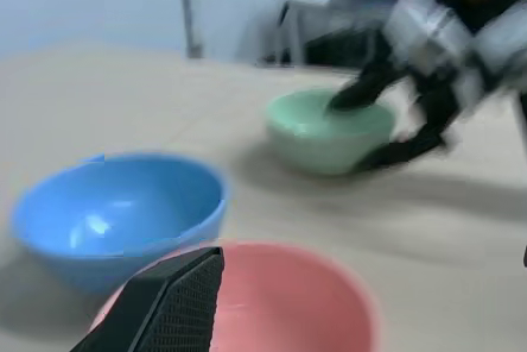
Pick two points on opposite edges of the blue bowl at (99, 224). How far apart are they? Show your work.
Physical span ≈ 13.1 cm
Edge pixels: (37, 256), (211, 168)
Span in pixels = √((211 - 37)² + (256 - 168)²) = 195 px
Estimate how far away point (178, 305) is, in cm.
7.6
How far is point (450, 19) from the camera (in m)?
0.381
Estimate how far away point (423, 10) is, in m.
0.378
